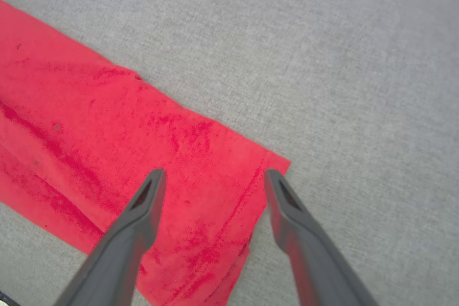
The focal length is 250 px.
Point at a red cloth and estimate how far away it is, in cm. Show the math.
Pixel: (42, 120)
Edge pixels: (17, 211), (105, 59)
Apparent span = √((105 - 17)² + (211 - 59)²) = 176 px
Real span ≈ 14.2 cm
Distance = focal length × real span / apparent span = 250 × 14.2 / 176 = 20.2 cm
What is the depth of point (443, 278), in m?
0.153
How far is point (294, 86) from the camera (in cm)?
18.7
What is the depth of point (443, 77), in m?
0.181
